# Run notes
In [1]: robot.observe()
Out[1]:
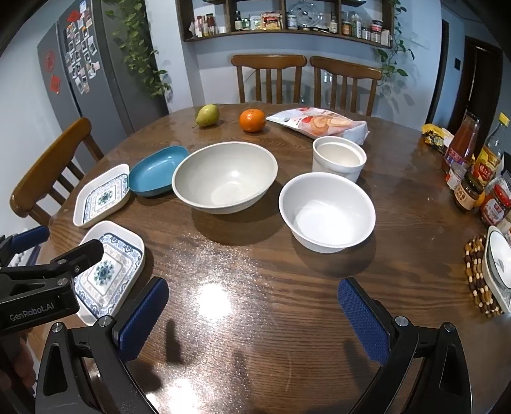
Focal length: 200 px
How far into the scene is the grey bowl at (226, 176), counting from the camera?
312 mm
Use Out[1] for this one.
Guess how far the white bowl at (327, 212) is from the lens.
264 mm
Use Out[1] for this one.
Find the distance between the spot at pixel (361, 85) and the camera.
1011 mm
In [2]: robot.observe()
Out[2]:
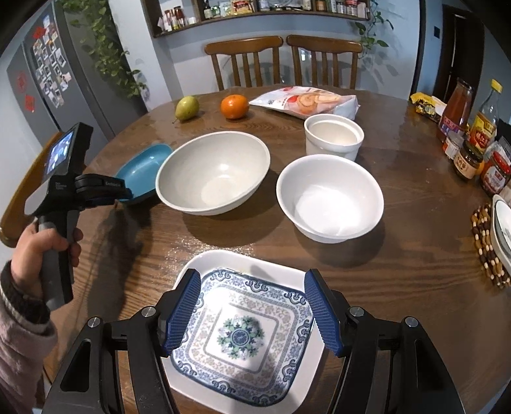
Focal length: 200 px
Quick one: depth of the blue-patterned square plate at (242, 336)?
154 mm
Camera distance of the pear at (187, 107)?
411 mm
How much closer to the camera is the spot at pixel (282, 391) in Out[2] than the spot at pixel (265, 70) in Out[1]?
888 mm
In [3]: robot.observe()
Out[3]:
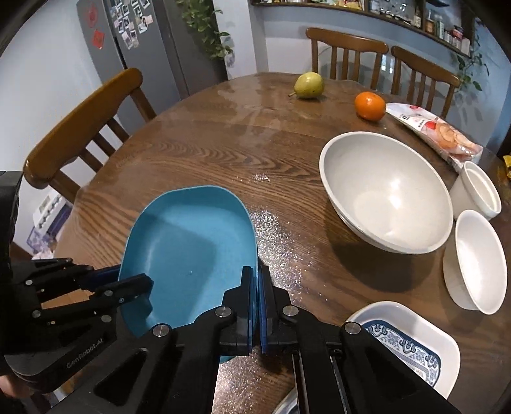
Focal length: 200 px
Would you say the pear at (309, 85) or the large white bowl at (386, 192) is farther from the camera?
the pear
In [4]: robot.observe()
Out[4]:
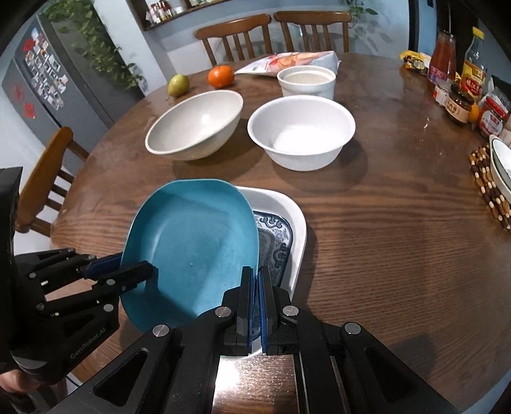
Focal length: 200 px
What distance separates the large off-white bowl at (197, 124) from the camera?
288 mm
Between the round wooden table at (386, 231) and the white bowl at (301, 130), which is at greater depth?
the white bowl
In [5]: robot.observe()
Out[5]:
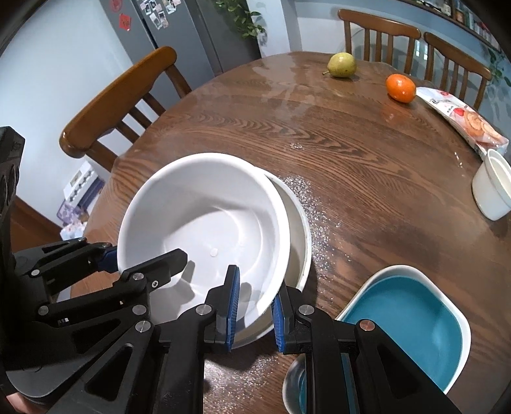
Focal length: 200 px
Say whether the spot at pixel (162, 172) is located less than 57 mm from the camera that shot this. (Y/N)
N
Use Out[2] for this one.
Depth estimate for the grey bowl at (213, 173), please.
281 mm
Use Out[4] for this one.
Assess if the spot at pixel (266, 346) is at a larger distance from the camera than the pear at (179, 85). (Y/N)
N
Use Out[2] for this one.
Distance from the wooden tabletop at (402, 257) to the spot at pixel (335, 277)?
92 mm
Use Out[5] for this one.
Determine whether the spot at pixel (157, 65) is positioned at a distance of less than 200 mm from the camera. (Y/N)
N
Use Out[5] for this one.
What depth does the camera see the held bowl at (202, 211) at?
156 mm
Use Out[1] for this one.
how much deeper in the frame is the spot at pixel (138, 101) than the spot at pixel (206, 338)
859 mm
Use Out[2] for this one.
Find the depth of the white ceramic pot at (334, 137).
274 mm
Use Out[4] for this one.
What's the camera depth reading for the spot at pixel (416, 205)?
165 mm
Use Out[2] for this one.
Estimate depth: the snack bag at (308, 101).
333 mm
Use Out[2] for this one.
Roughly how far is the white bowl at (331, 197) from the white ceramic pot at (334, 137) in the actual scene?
101 mm
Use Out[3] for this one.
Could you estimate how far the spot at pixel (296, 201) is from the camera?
210 mm
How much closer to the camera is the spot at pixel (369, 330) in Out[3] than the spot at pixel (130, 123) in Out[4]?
336 mm
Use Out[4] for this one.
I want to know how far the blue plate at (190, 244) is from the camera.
160 mm
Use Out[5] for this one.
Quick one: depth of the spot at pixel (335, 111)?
268 mm
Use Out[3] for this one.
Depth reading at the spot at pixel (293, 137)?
280 mm
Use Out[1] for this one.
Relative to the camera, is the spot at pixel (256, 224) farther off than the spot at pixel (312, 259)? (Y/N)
Y
